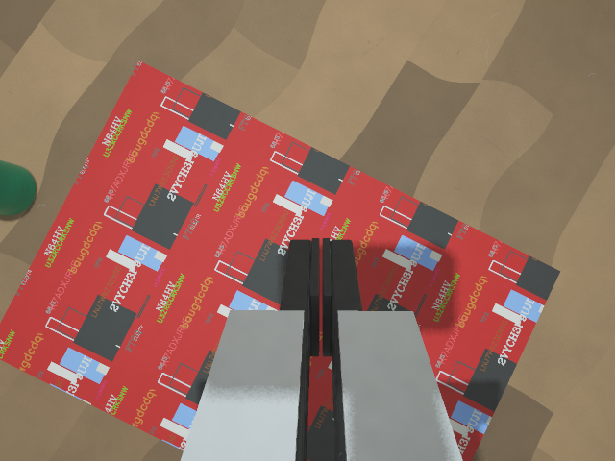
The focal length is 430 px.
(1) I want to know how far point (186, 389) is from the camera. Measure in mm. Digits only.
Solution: 191
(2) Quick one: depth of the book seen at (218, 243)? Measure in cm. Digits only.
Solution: 19.3
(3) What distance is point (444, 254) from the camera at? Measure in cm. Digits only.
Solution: 19.5
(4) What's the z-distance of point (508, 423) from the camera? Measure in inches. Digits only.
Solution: 8.4
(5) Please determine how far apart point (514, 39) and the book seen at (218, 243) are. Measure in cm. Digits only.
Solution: 18.3
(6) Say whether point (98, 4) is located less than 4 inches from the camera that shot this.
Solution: no
